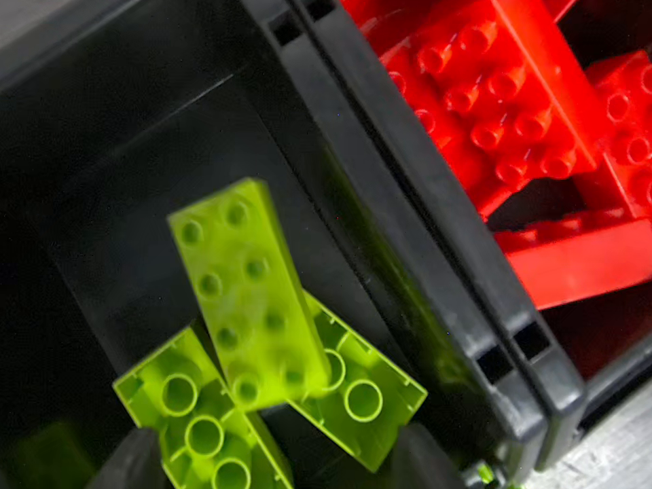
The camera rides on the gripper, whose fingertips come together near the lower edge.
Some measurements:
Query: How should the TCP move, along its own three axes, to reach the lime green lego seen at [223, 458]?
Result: Left by 1.5 cm, down by 5.6 cm, forward by 4.0 cm
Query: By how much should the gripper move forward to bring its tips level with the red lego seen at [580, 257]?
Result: Around 6.5 cm
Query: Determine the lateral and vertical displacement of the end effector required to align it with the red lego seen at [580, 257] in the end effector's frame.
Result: Right by 10.4 cm, up by 0.3 cm
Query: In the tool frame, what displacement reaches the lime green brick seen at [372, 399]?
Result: Right by 3.7 cm, down by 4.2 cm, forward by 5.0 cm
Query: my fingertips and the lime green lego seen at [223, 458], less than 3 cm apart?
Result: No
